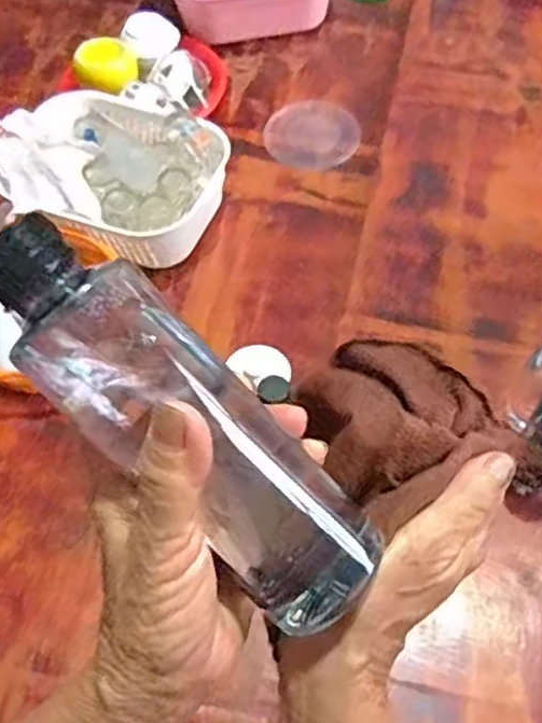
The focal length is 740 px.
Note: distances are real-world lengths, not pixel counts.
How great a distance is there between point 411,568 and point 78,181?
818 mm

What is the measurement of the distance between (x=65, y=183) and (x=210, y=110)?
30.2 centimetres

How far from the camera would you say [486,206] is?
1.010 meters

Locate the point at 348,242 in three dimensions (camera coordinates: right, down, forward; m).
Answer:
(0.107, -0.162, 1.004)

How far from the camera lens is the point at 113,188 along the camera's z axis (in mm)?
982

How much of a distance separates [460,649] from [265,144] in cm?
76.8

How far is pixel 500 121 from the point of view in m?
1.100

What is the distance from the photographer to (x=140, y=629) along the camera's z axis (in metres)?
0.252

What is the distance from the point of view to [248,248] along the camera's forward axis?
102.6 cm

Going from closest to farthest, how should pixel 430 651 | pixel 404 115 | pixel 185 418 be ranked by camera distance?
1. pixel 185 418
2. pixel 430 651
3. pixel 404 115

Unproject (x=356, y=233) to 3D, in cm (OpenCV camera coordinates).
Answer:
(11.8, -17.7, 101.1)

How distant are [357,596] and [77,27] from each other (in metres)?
1.292

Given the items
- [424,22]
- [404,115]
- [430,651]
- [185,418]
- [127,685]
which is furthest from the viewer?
[424,22]

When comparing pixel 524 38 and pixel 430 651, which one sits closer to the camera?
pixel 430 651

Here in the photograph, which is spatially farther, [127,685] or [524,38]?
[524,38]

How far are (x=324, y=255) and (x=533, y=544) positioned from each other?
0.462 m

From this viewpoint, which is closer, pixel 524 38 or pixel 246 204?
pixel 246 204

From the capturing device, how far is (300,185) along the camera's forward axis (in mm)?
1082

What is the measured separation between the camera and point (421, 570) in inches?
11.12

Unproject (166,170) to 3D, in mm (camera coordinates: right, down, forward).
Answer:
(-136, -252, 989)

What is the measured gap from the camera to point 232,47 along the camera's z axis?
1.253 meters

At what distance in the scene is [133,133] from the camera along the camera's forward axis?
1022 millimetres

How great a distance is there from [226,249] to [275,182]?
141 millimetres
